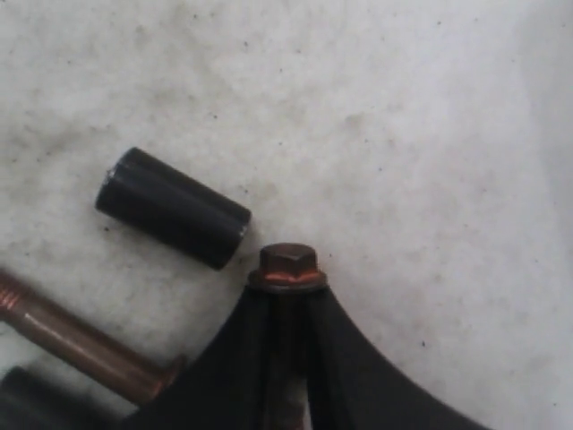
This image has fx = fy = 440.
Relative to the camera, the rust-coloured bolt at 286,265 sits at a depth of 105 millimeters.
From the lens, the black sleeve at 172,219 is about 101 millimeters away.
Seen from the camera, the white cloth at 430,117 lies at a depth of 131 millimeters.
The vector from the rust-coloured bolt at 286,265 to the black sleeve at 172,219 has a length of 29 millimeters.
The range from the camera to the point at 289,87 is 122 millimeters.
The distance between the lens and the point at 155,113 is 114 millimeters.
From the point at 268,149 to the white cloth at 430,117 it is 50 millimeters.
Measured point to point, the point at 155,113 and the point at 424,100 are 77 millimeters apart.
